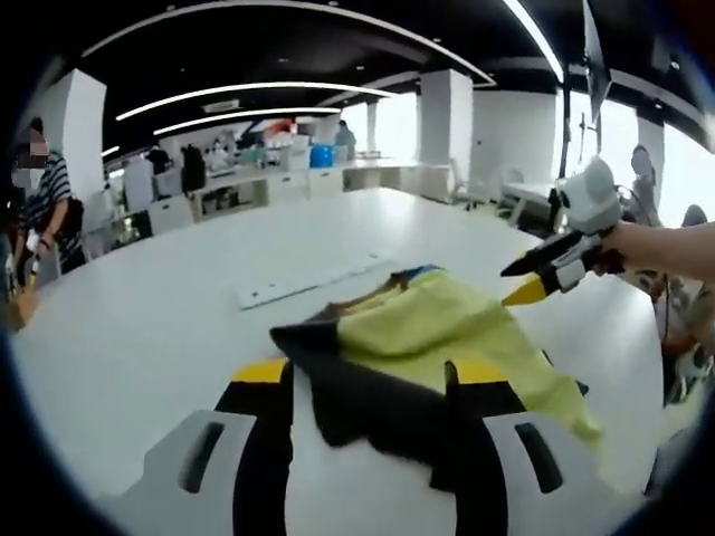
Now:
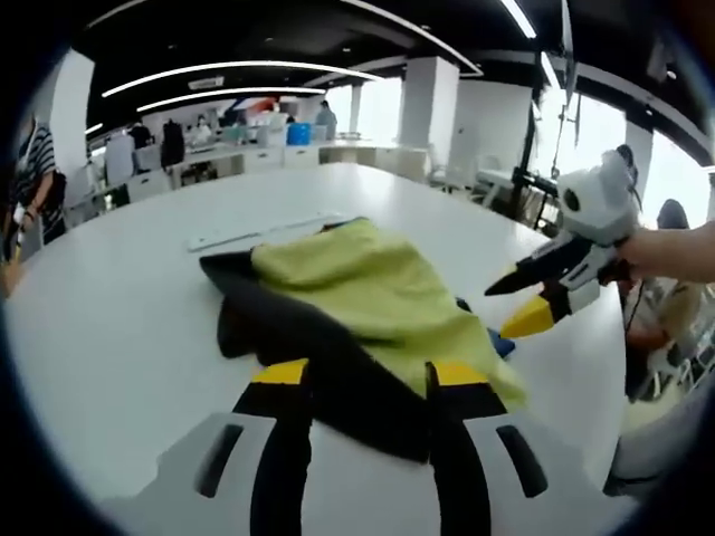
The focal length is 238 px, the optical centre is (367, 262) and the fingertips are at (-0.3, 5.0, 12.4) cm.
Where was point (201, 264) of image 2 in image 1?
[273, 336]
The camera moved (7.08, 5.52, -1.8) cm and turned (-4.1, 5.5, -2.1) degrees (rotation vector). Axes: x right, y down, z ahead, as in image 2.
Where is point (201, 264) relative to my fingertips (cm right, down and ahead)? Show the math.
Match in image 1: (273, 336)
Lens distortion: too large to triangulate
Depth ≈ 22.5 cm
Right of the camera ≈ -19.1 cm
Down from the camera ≈ 0.1 cm
From the fingertips = (right, down, depth) − fingertips = (-19.1, 0.1, 22.5) − (-0.3, 5.0, 12.4) = (-18.8, -4.9, 10.1) cm
Between the fingers? no
